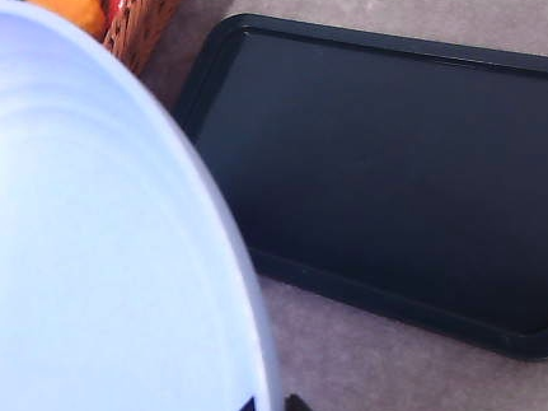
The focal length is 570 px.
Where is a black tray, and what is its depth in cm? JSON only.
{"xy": [435, 186], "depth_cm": 31.1}
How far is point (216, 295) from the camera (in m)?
0.135
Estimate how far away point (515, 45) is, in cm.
32.5
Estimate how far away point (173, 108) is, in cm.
38.2
